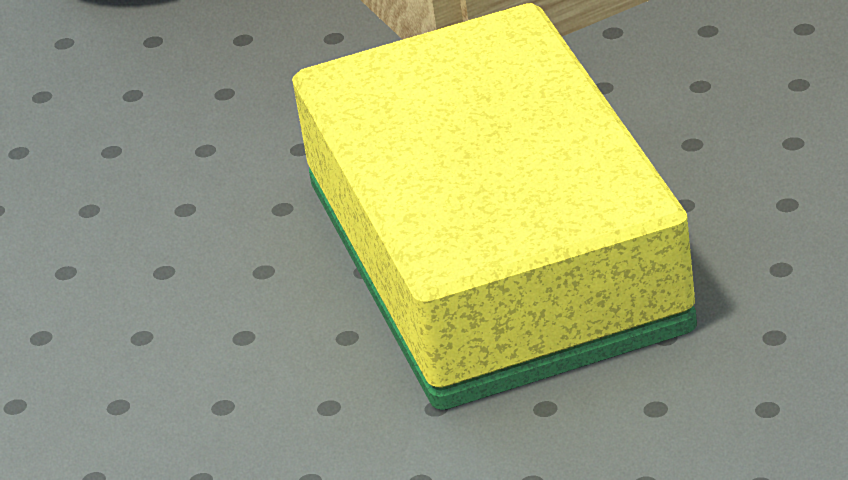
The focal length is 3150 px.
The surface at x=619, y=329 has a depth from the camera of 741 millimetres.
The distance between the lens and the surface at x=515, y=121 is 766 millimetres.
The camera sees the surface at x=545, y=46 at a depth of 790 millimetres.
The camera sees the sponge at pixel x=495, y=205 at a depth of 740 millimetres.
A straight line from the sponge at pixel x=495, y=205 to the surface at x=545, y=46 would be 66 millimetres long.
From the lens, the surface at x=746, y=417 is about 724 millimetres away.
The depth of the surface at x=553, y=163 is 750 millimetres.
